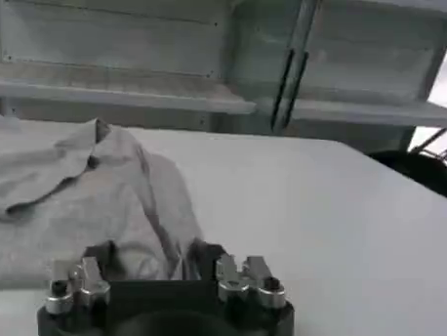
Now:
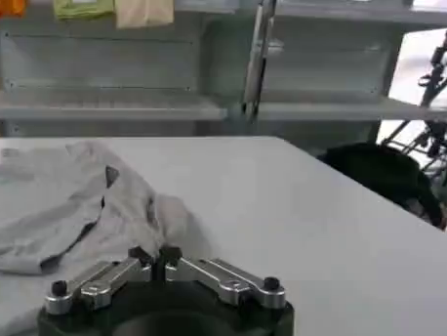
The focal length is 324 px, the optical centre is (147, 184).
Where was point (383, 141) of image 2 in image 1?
[414, 149]
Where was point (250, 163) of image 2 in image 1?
[320, 182]
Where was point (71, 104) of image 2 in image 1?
[76, 84]
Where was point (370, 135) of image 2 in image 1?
[402, 142]
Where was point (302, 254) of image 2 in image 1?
out of view
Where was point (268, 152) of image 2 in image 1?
[337, 166]
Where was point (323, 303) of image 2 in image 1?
out of view
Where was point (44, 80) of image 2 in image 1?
[47, 56]
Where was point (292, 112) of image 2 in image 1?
[327, 112]
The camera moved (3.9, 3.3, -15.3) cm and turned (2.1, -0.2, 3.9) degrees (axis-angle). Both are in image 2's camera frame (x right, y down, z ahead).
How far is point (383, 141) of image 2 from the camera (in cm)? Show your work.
Match in image 1: (414, 149)
Lens distortion: too large to triangulate
Estimated depth ≈ 181.8 cm
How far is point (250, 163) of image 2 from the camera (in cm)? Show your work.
Match in image 1: (320, 182)
Lens distortion: small
With the camera's turn undone = (320, 182) rotated by (-2.1, 0.2, -3.9) degrees = (321, 182)
Shift in x = 321 - 250 = 71 px
Pixels from centre = 321 - 147 = 174 px
Depth = (focal length · move right - pixels from centre · move ahead) / shift = (324 · 3.9 - 174 · (-15.3)) / 71 = (1263.6 - (-2662.2)) / 71 = 3925.8 / 71 = 55.3 cm
